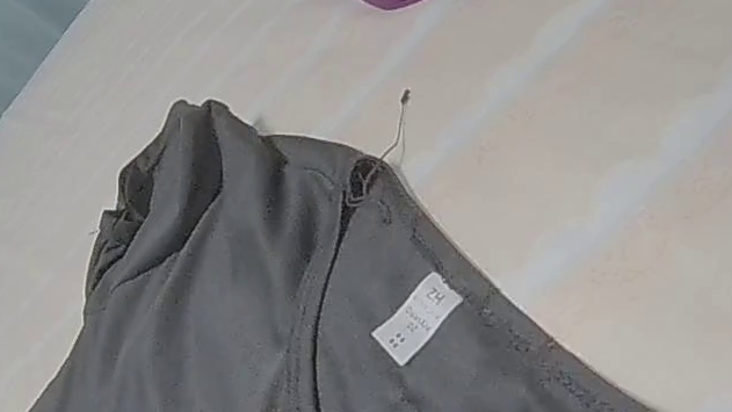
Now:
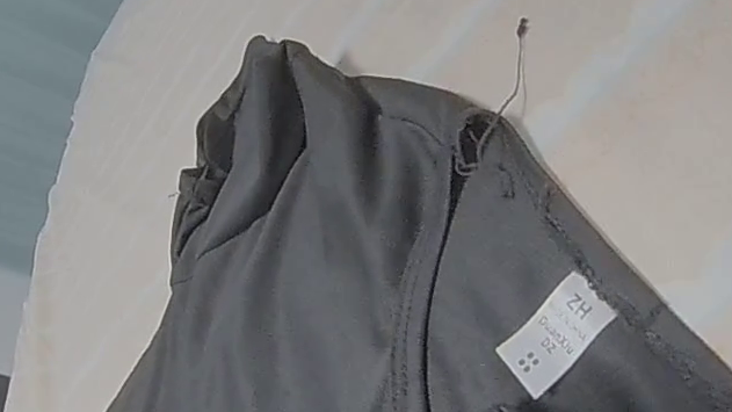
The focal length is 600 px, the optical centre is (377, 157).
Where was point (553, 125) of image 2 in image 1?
[424, 169]
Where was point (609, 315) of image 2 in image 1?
[457, 300]
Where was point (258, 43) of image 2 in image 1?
[181, 105]
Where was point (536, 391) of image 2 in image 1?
[402, 360]
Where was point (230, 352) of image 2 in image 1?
[140, 367]
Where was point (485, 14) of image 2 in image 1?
[378, 86]
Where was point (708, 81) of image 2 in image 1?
[536, 133]
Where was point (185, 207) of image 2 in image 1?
[103, 245]
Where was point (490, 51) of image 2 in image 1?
[379, 114]
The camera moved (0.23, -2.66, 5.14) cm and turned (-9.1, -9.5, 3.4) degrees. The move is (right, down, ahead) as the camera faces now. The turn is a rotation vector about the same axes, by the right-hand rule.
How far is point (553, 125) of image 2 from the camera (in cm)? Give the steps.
Match in image 1: (424, 169)
Lens distortion: small
Corrected for the turn = (424, 169) rotated by (9.1, 9.5, -3.4) degrees = (525, 66)
Parallax in y = 66 − 125 = -59 px
Pixels from centre = 66 − 157 = -91 px
Depth = (focal length × move down − pixels from centre × move ahead) ÷ parallax = (600 × (-2.66) − (-91) × 5.14) ÷ (-59) = (-1596 − (-467.74)) ÷ (-59) = -1128.26 ÷ (-59) = 19.1 cm
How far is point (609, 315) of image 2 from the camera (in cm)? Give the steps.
Match in image 1: (457, 300)
Lens distortion: too large to triangulate
Depth by eye ≈ 14.6 cm
